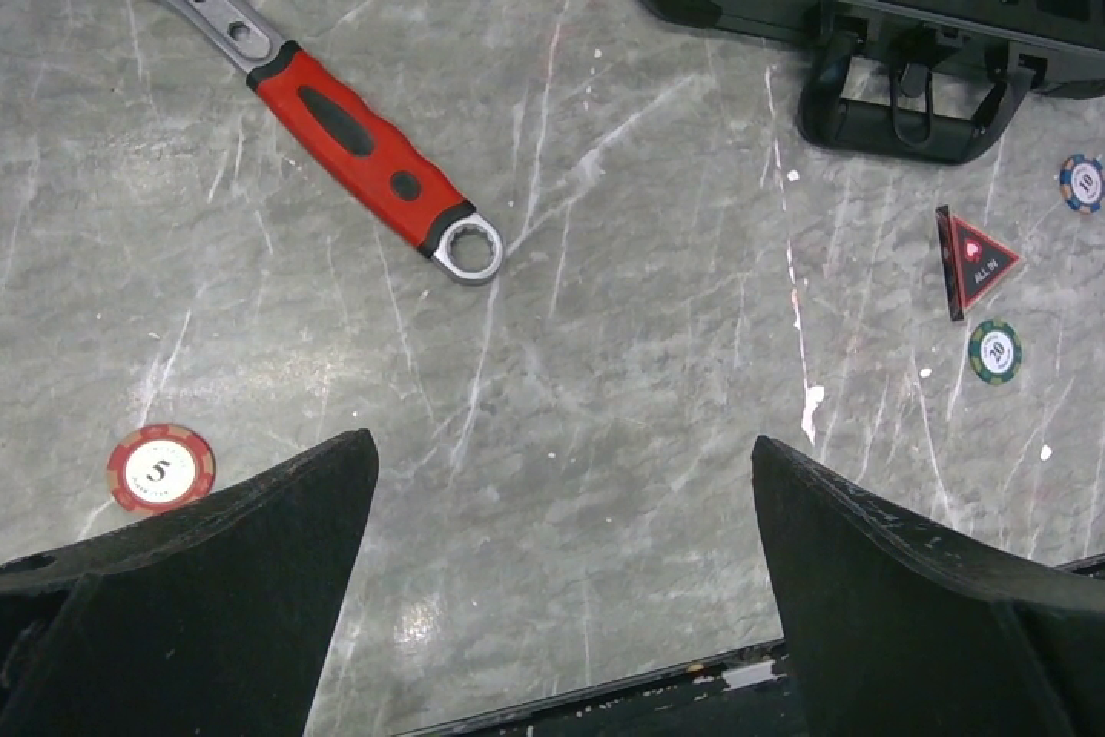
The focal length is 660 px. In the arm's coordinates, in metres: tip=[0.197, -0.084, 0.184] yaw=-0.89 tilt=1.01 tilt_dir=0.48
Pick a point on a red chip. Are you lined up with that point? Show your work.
Red chip: at (161, 469)
Where the gripper would land, going straight down: (462, 439)
Error right in the image ~ -0.127 m
Error up in the image ~ -0.013 m
Image right, in the arm's axes = (cos(yaw), sin(yaw)) = (cos(-0.89), sin(-0.89)) = (0.629, -0.777)
Image up, in the arm's axes = (-sin(yaw), cos(yaw)) = (0.777, 0.629)
Move = error right * image right + error up * image up = -0.127 * (0.629, -0.777) + (-0.013) * (0.777, 0.629) = (-0.090, 0.091) m
Target = tip + move = (0.197, -0.084) + (-0.090, 0.091) = (0.107, 0.007) m
Distance to move = sqrt((-0.090)**2 + 0.091**2) = 0.128 m
Lined up (within 0.02 m)? 0.128 >= 0.02, so no
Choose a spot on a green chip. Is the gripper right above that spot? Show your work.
Green chip: at (995, 350)
Where the gripper would land, going straight down: (462, 439)
Error right in the image ~ 0.325 m
Error up in the image ~ 0.058 m
Image right, in the arm's axes = (cos(yaw), sin(yaw)) = (cos(-0.89), sin(-0.89)) = (0.629, -0.777)
Image up, in the arm's axes = (-sin(yaw), cos(yaw)) = (0.777, 0.629)
Move = error right * image right + error up * image up = 0.325 * (0.629, -0.777) + 0.058 * (0.777, 0.629) = (0.249, -0.216) m
Target = tip + move = (0.197, -0.084) + (0.249, -0.216) = (0.446, -0.300) m
Distance to move = sqrt(0.249**2 + (-0.216)**2) = 0.330 m
Lined up (within 0.02 m)? 0.330 >= 0.02, so no
